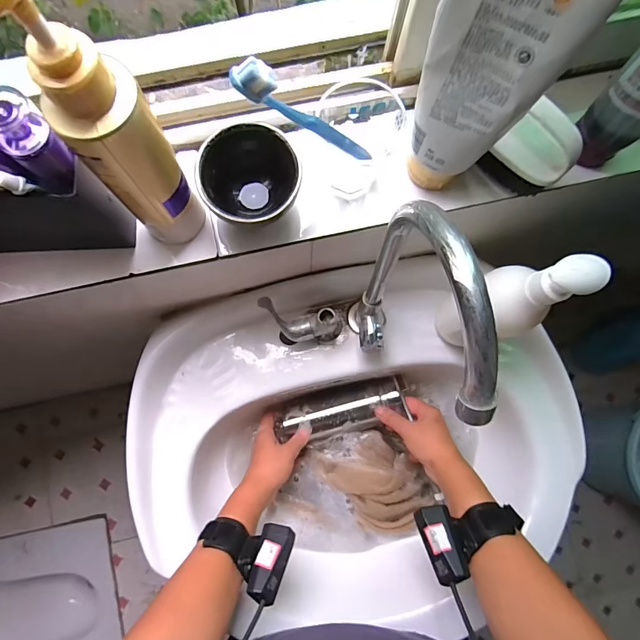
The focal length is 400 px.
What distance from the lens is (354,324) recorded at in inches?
20.31

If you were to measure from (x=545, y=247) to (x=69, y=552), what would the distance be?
1.893m

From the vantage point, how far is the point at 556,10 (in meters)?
0.240

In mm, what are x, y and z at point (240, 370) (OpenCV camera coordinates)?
(-105, 67, 508)

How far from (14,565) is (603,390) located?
70.87 inches

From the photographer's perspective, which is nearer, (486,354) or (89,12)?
(486,354)

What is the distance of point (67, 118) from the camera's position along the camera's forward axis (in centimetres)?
22.1

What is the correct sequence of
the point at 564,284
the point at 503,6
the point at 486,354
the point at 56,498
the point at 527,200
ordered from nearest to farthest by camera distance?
1. the point at 486,354
2. the point at 503,6
3. the point at 564,284
4. the point at 56,498
5. the point at 527,200

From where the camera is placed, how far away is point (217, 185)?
1.155ft

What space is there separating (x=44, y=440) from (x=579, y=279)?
122.1 centimetres

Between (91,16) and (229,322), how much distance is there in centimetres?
187.0

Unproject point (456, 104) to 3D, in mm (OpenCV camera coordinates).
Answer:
(99, -157, 306)

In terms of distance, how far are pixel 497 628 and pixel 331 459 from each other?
0.878ft

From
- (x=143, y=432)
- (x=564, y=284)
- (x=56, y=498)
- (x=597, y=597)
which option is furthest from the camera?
(x=597, y=597)

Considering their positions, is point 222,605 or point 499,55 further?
point 222,605

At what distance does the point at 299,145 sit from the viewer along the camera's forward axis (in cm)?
36.8

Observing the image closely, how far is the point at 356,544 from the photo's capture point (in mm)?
538

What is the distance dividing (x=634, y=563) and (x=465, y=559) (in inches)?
50.78

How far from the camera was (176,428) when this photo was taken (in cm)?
48.0

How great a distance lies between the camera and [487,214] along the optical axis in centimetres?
165.8

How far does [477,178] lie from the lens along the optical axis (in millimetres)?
395

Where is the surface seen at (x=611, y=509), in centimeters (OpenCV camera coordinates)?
(91.6, 60.0, 124.1)

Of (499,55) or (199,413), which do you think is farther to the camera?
(199,413)
